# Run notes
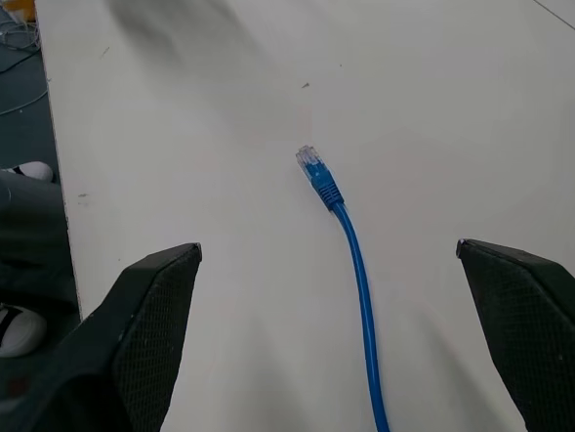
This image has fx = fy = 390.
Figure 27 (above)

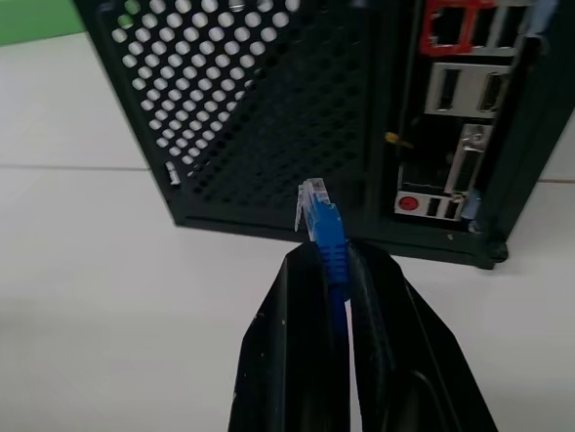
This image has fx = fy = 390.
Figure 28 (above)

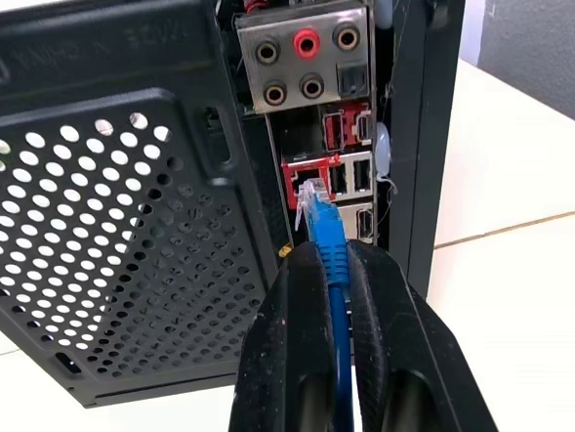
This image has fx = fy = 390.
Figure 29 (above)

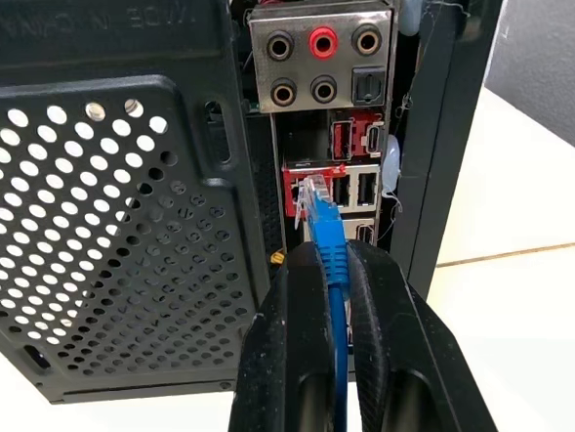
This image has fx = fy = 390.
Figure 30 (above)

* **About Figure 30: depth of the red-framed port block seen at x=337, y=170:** 127 mm
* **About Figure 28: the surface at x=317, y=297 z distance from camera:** 71 mm
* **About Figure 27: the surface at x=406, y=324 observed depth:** 168 mm
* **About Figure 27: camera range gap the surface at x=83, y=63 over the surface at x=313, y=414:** 131 mm
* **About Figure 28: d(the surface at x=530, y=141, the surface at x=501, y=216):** 43 mm
